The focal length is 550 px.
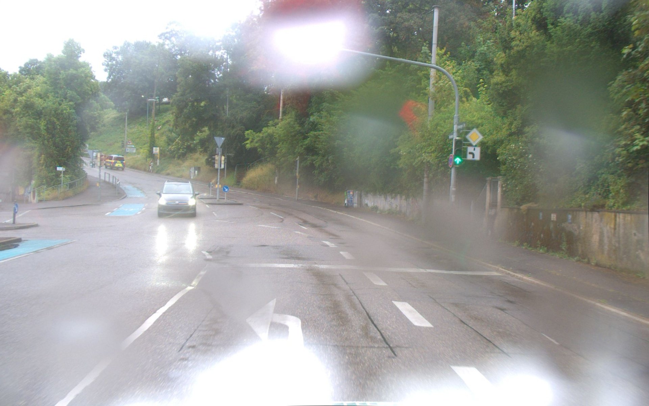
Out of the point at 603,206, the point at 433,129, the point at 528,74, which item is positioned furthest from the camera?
the point at 433,129

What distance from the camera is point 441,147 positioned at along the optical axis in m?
21.5

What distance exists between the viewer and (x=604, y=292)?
30.9 ft

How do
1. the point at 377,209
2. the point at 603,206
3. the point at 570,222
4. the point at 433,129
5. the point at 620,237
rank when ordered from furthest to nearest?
1. the point at 377,209
2. the point at 433,129
3. the point at 570,222
4. the point at 603,206
5. the point at 620,237

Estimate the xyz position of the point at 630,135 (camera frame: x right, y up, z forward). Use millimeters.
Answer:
(6497, 1324, 11786)

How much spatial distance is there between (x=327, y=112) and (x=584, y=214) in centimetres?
2789

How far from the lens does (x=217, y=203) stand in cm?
3595

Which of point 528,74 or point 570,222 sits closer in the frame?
point 570,222

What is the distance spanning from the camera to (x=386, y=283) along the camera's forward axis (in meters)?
9.89

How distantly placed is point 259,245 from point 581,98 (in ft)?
31.4

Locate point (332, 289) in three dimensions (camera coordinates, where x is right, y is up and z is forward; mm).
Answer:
(49, -1414, 9069)

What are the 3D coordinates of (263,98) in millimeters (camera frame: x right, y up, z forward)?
(-7536, 10956, 61966)

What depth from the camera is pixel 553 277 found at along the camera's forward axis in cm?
1091

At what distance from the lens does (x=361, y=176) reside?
35.2 metres

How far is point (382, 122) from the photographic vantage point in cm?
2838

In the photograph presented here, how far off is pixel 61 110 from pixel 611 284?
133ft

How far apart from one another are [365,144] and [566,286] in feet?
66.8

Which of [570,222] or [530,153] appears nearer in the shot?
[570,222]

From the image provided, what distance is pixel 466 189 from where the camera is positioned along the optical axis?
2217 cm

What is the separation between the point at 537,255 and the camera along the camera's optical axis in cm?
1432

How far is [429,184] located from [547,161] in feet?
27.4

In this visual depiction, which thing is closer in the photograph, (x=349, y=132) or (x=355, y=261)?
(x=355, y=261)

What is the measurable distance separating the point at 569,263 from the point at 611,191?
1.96 meters
